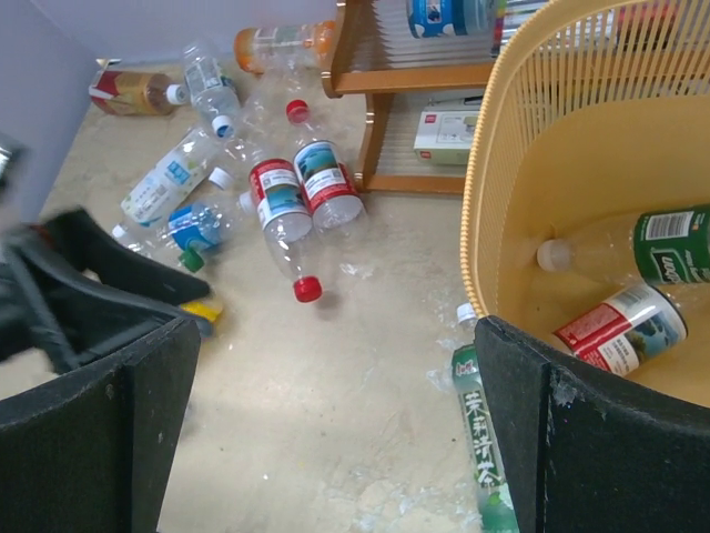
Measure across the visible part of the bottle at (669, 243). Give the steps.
Real span ≈ 5.8 cm
Endpoints: (669, 209), (669, 283)
Span in the image = 283 - 209 = 74 px
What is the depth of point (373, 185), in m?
0.598
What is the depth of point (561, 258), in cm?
47.1
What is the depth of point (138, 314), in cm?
28.5
